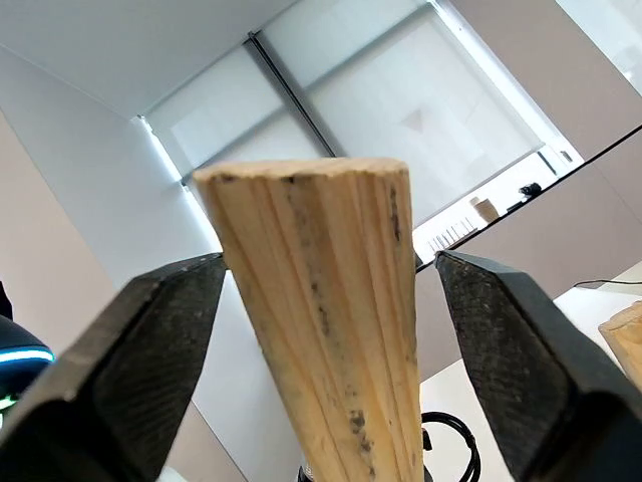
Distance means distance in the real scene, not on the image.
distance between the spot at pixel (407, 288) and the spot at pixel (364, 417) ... 39mm
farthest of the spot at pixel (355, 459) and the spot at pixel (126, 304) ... the spot at pixel (355, 459)
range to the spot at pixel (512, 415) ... 64mm
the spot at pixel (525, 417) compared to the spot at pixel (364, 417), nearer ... the spot at pixel (525, 417)
